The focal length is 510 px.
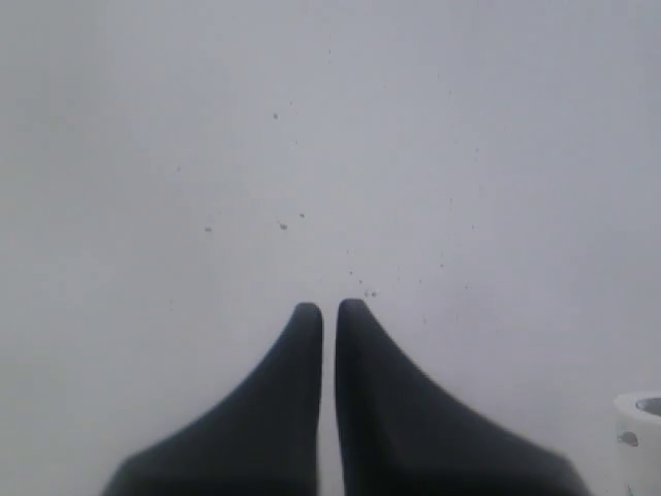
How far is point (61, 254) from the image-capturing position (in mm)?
506

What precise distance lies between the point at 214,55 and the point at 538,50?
37.8cm

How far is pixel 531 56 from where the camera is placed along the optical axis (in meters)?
0.61

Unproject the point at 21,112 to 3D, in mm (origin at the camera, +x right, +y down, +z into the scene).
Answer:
(-306, -112, 512)

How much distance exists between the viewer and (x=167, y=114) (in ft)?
1.75

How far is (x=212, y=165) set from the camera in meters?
0.54

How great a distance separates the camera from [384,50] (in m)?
0.58

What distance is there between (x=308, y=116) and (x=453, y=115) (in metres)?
0.17

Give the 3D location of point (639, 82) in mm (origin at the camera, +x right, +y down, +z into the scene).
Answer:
(380, -174, 626)

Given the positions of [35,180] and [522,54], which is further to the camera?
[522,54]

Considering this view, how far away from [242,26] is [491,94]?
11.53 inches

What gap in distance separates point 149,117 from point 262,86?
4.85 inches

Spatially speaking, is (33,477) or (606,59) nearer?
(33,477)

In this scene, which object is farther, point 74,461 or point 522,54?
point 522,54

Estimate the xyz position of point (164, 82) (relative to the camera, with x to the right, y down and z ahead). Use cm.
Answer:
(-17.2, -15.0, 53.6)

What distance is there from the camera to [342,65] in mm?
570

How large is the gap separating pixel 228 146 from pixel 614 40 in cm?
48.3

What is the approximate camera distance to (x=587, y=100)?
61.3 centimetres

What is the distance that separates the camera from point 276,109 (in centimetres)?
55.3

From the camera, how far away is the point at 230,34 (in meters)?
0.55

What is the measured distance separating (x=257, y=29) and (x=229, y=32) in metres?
0.03
